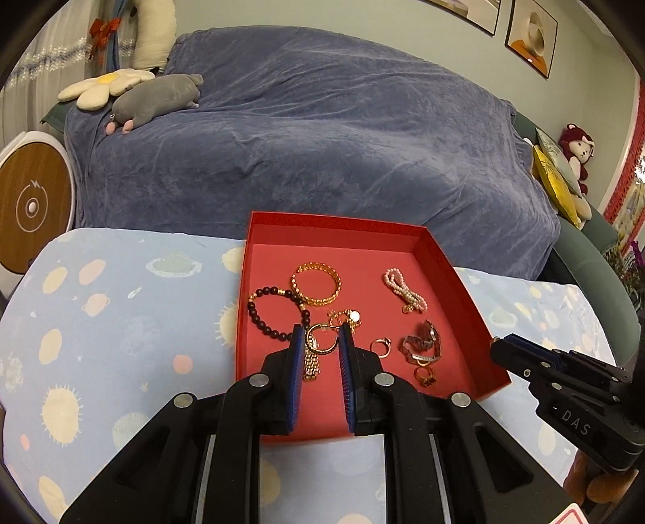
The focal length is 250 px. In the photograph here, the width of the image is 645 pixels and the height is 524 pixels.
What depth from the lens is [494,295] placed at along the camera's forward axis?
0.328 m

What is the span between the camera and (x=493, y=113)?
3.276 feet

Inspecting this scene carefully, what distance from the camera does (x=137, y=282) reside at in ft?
0.760

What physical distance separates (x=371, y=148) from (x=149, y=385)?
0.794 m

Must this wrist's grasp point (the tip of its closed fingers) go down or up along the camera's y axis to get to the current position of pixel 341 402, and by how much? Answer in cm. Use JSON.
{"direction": "down", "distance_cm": 7.8}

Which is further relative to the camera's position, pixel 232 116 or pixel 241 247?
pixel 232 116

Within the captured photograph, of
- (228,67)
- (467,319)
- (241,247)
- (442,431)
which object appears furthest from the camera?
(228,67)

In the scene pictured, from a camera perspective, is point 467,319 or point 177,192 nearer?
point 467,319

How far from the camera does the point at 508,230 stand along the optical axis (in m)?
0.794

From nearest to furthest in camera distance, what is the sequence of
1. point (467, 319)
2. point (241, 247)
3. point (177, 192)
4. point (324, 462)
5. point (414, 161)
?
point (324, 462) → point (467, 319) → point (241, 247) → point (177, 192) → point (414, 161)

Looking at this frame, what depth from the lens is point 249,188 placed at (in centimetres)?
70.0

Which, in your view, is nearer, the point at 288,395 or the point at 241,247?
the point at 288,395

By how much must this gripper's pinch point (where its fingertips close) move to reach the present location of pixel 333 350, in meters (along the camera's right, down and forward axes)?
(0.009, 0.041, 0.099)

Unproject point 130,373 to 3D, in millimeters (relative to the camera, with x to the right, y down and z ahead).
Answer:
(-177, 93, 162)

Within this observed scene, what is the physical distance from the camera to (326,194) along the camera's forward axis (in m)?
0.721

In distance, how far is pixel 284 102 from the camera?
0.873 meters

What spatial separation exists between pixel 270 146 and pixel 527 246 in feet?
3.597

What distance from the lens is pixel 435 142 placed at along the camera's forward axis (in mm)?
925

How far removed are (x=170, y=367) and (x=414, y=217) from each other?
2.510 ft

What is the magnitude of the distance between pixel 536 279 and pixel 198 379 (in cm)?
135.5

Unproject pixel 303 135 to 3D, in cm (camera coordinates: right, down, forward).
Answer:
(-6.4, -42.2, 69.6)

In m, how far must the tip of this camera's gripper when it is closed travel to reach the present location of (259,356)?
0.106

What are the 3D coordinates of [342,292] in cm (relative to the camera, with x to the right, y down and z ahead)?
(2.0, 2.4, 28.4)

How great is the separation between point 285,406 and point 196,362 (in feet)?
0.546

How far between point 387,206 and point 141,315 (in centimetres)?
70.3

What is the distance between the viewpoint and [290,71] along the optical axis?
82.7 centimetres

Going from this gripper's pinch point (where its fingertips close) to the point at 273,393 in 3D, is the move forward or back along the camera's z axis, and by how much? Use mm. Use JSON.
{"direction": "back", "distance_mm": 59}
